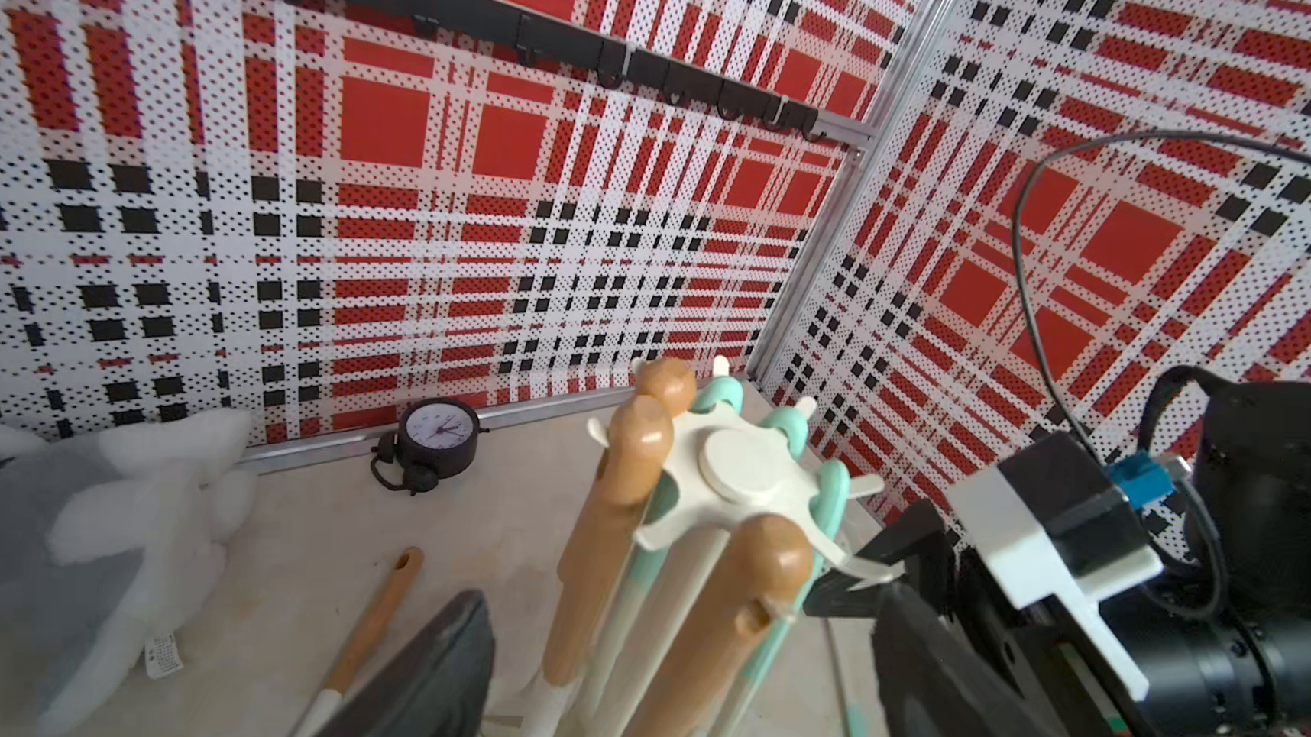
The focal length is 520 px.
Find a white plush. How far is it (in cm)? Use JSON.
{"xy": [94, 527], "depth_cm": 33.9}
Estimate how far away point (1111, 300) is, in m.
0.625
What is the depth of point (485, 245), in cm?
59.4
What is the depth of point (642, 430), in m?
0.151
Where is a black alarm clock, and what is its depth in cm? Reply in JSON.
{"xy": [430, 444], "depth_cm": 58.2}
